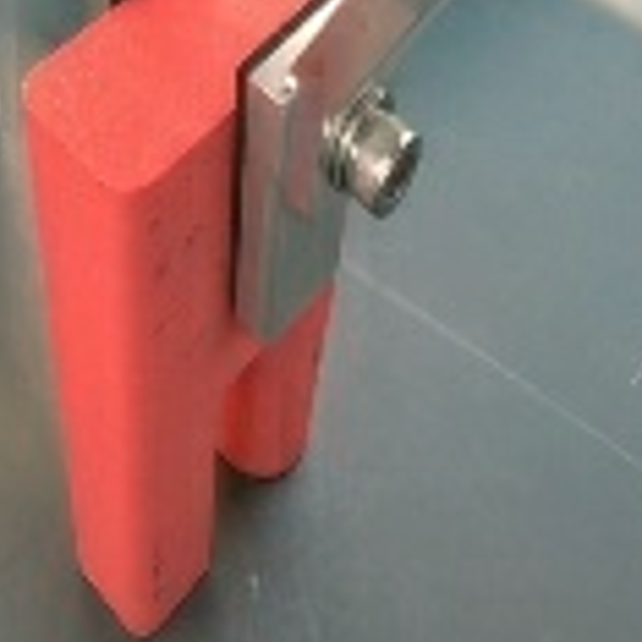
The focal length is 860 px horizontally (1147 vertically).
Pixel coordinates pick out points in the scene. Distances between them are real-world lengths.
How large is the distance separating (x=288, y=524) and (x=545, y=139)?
13.4 cm

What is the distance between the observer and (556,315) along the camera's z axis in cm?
24.9

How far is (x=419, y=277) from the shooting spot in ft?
0.808

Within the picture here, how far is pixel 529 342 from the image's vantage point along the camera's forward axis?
0.796 feet

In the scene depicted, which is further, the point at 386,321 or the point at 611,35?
the point at 611,35

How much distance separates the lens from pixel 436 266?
9.81 inches

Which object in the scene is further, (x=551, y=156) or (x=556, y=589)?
(x=551, y=156)

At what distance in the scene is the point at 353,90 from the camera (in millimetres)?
123

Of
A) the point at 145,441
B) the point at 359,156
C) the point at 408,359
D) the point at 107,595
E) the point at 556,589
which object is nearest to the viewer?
the point at 359,156

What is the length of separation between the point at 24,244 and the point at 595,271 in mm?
161

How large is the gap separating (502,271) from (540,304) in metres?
0.012

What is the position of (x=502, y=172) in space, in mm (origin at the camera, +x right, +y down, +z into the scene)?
(53, -33, 271)

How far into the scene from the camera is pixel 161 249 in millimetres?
125

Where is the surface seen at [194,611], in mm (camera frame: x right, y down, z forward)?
(-28, 49, 188)

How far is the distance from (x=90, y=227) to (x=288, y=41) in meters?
0.035

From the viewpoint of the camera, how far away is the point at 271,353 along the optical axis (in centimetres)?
18.6

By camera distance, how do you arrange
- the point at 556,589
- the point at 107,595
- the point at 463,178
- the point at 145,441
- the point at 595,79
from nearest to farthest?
1. the point at 145,441
2. the point at 107,595
3. the point at 556,589
4. the point at 463,178
5. the point at 595,79

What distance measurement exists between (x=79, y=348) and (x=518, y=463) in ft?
0.408

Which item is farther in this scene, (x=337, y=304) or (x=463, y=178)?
(x=463, y=178)

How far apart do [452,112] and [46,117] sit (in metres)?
0.181

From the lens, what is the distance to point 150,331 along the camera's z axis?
5.24 inches

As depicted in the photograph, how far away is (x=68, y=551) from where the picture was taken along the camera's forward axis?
7.41 inches

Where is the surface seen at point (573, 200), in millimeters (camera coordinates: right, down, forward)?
(73, -26, 271)
